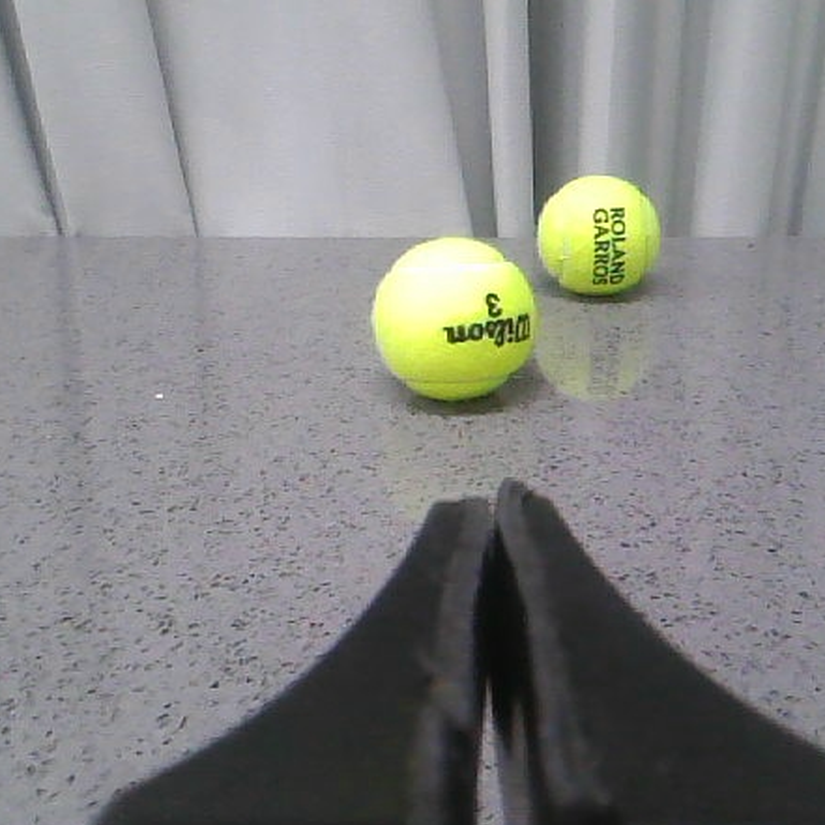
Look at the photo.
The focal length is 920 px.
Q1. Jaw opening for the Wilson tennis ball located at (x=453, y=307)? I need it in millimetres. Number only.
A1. 65

